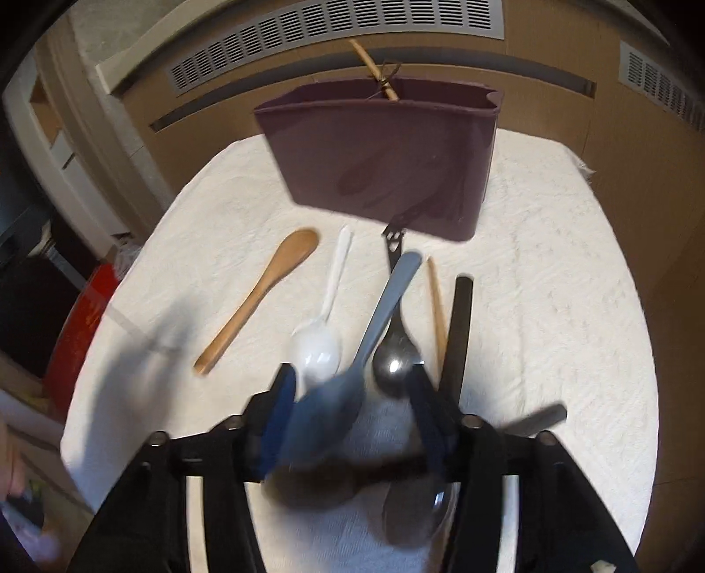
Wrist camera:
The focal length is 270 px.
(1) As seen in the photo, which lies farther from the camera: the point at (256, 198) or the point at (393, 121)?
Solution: point at (256, 198)
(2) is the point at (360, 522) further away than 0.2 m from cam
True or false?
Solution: false
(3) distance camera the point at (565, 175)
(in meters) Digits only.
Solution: 0.223
